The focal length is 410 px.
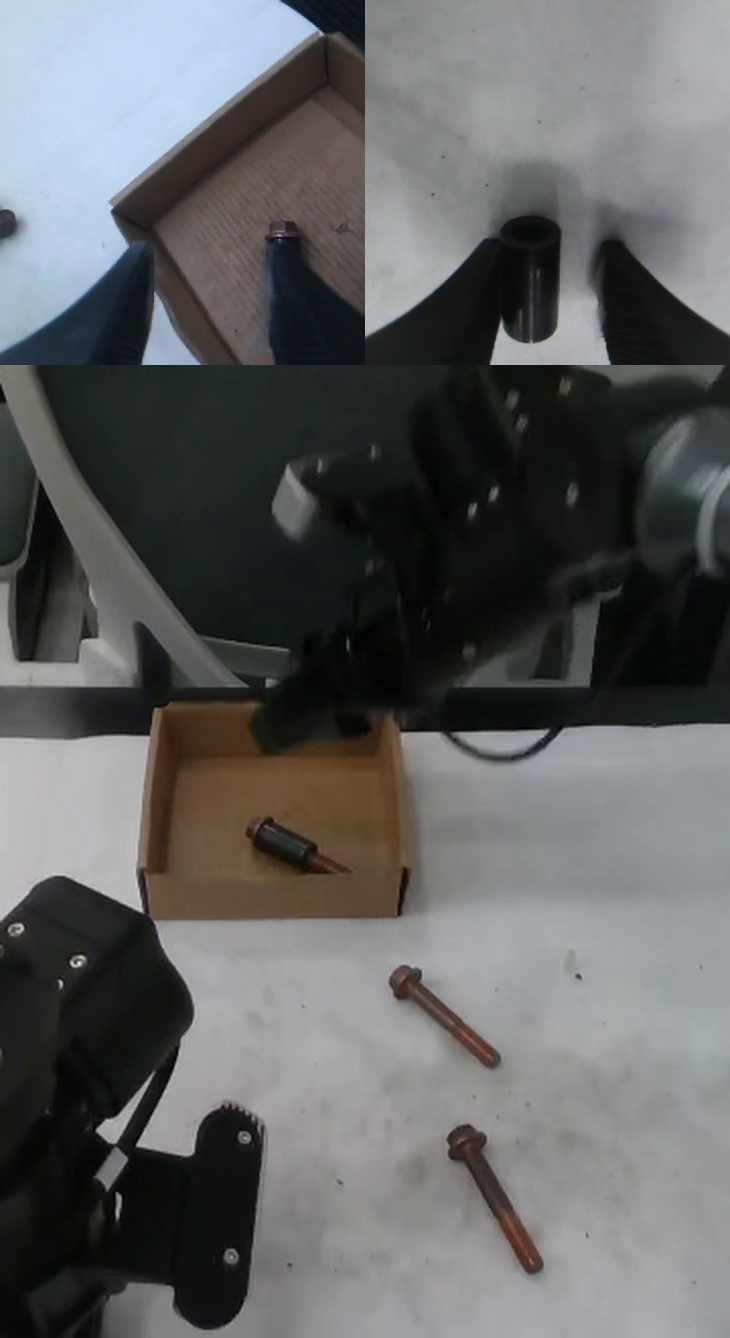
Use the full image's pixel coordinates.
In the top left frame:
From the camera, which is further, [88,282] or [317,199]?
[88,282]

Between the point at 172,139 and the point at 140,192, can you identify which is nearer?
the point at 140,192

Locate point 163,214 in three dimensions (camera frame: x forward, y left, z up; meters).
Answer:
(0.262, 0.012, -0.020)

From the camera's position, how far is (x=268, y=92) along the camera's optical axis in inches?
9.31

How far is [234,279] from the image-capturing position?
0.783 ft

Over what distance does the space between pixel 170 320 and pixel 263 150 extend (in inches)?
4.50

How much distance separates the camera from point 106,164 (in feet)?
0.960

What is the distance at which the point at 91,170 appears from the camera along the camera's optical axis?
0.295 meters

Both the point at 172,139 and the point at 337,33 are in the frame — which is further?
the point at 172,139

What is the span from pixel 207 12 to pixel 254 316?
21.9cm

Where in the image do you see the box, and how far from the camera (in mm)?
(220,142), 246 mm

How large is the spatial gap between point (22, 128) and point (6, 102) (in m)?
0.032

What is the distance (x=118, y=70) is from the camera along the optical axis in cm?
31.7

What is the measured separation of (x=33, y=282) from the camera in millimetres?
281

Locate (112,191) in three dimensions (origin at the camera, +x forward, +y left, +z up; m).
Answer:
(0.284, 0.047, -0.006)

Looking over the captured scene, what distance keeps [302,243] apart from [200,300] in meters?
0.067

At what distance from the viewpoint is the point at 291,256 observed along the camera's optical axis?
0.350 ft

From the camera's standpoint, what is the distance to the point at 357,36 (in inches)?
10.41
